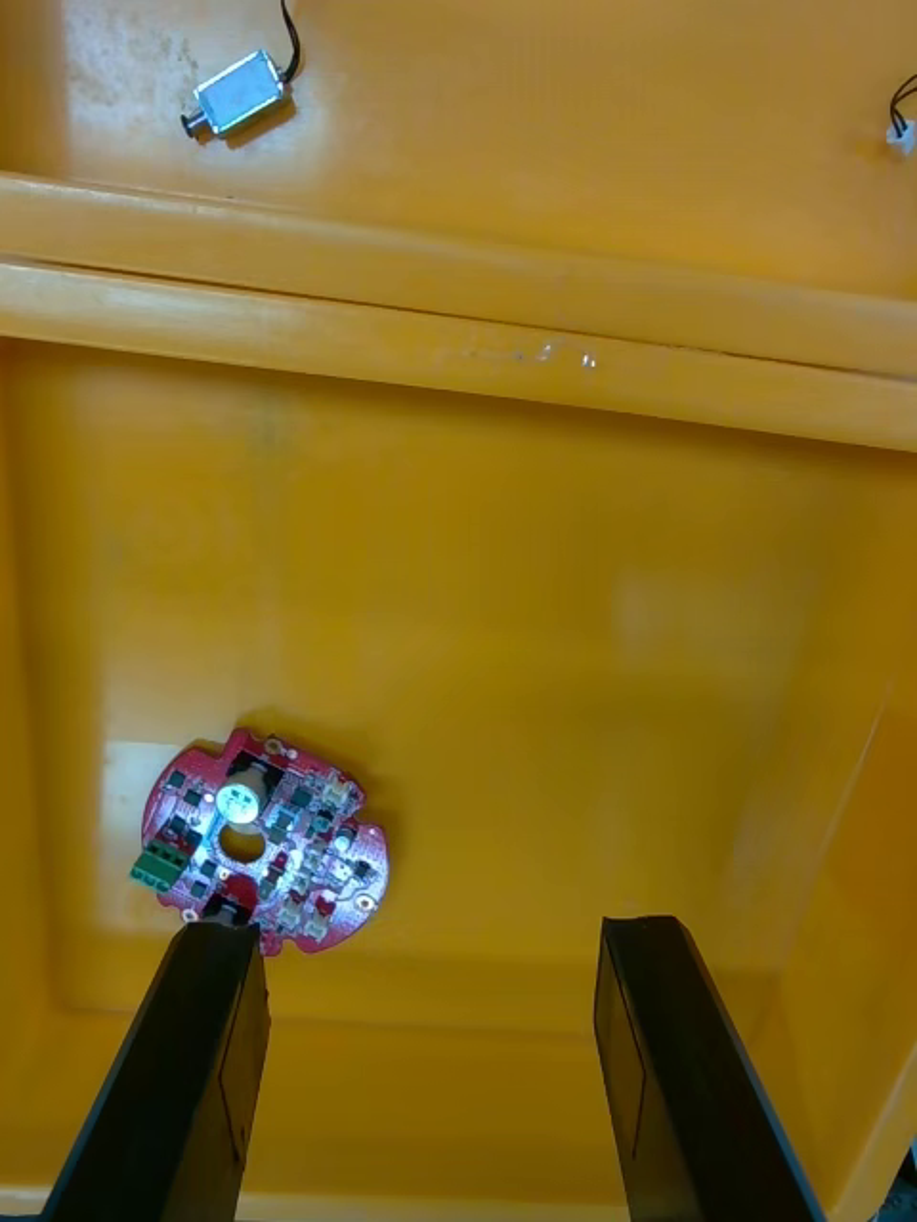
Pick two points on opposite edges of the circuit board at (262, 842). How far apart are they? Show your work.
True size ≈ 9.1 cm
Opposite edges: (149, 795), (384, 893)
Size in the image = √((384 − 149)² + (893 − 795)²) = 255 px
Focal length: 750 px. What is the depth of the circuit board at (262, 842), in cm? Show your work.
Depth = focal length × true size ÷ size in the image = 750 × 9.1 ÷ 255 = 26.8 cm
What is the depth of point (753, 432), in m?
0.231
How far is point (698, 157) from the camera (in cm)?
20.2
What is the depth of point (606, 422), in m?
0.228
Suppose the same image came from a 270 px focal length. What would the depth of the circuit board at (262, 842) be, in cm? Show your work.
Depth = focal length × true size ÷ size in the image = 270 × 9.1 ÷ 255 = 9.6 cm
